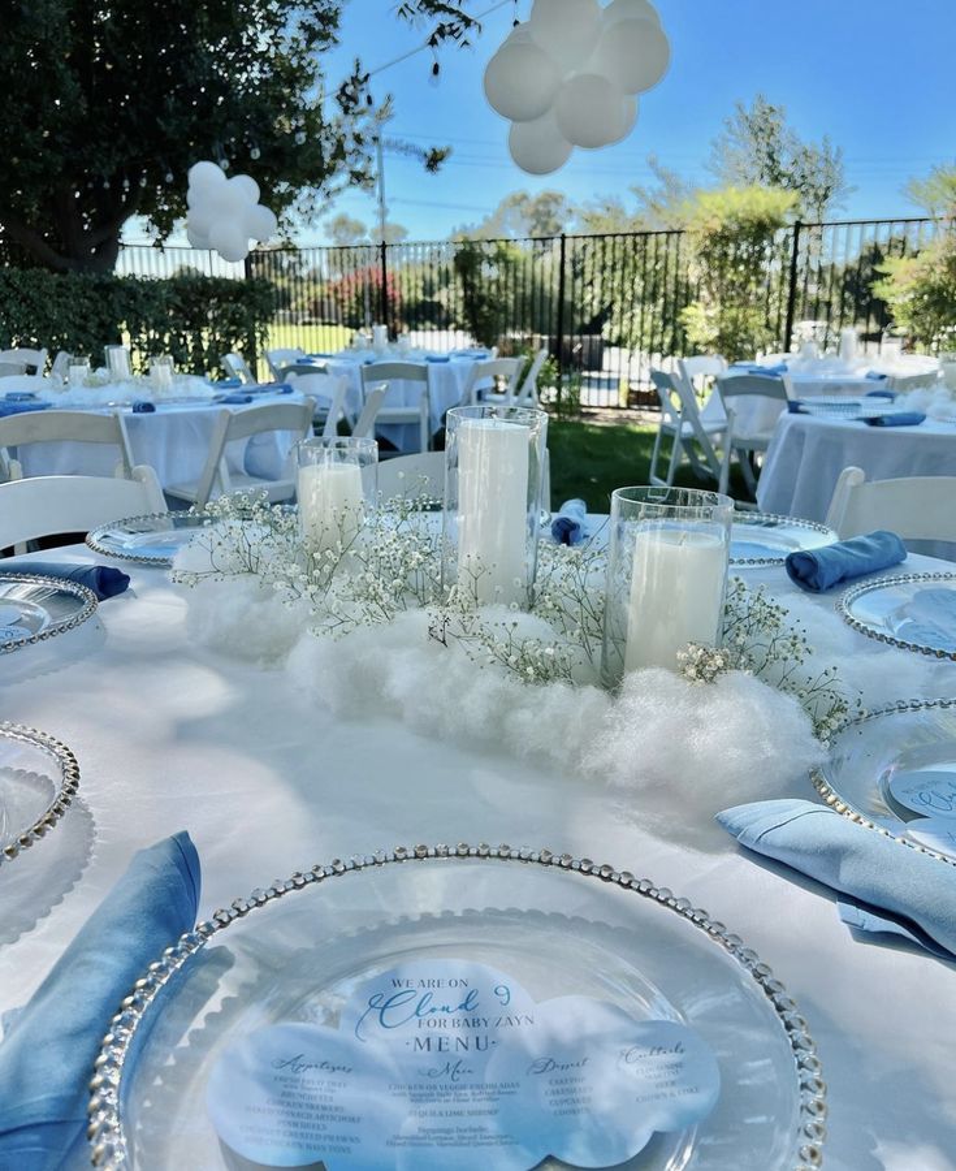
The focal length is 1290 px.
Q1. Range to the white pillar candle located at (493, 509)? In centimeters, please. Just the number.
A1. 163.6

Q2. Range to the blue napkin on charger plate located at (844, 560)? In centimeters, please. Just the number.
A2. 199.0

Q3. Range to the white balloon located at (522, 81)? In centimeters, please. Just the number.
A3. 441.7

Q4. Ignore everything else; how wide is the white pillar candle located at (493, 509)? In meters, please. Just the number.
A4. 0.088

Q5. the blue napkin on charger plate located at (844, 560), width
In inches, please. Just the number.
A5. 2.4

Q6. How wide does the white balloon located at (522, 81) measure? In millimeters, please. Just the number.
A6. 256

